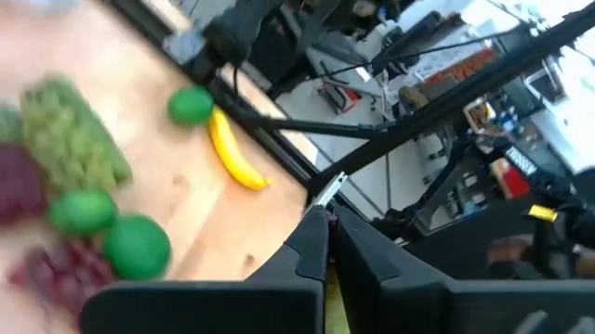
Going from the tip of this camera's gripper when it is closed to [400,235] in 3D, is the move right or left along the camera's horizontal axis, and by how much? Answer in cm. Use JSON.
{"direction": "right", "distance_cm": 24.8}

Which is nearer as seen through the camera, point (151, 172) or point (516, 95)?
point (151, 172)

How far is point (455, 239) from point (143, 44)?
2.588 m

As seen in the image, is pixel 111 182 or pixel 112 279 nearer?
pixel 112 279

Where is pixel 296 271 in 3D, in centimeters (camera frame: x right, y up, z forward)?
(-0.1, -2.1, 6.1)

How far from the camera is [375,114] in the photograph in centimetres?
405.8

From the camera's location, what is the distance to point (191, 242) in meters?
0.443

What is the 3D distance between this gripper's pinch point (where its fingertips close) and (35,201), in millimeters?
321

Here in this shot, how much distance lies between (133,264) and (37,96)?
0.716 ft

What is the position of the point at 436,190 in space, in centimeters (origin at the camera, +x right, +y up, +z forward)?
(32.9, -5.1, 72.3)

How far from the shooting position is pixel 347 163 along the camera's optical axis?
2.189ft

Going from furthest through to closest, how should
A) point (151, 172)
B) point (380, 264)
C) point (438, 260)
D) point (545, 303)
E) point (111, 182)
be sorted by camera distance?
point (438, 260) > point (151, 172) > point (111, 182) > point (380, 264) > point (545, 303)

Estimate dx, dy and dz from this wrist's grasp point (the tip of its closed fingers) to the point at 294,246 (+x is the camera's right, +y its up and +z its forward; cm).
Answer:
(-1.1, 0.0, -3.6)

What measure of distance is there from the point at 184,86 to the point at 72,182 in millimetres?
317

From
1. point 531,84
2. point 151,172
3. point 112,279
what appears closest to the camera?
point 112,279

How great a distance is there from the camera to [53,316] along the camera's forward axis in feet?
0.965

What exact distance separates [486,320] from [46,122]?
42.7 centimetres

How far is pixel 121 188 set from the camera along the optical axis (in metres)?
0.405

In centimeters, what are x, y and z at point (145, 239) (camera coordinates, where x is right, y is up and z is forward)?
(-17.4, -7.9, 33.8)

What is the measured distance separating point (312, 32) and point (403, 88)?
13.481ft

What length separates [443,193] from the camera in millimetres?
722

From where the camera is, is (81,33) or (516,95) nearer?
(81,33)

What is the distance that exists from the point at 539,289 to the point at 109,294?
0.165ft

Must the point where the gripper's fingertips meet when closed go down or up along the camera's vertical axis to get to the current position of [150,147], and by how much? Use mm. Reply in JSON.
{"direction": "up", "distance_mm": 53}

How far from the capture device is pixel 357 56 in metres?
1.370

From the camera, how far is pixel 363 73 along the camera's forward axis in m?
1.385

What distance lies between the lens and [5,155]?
0.281 meters
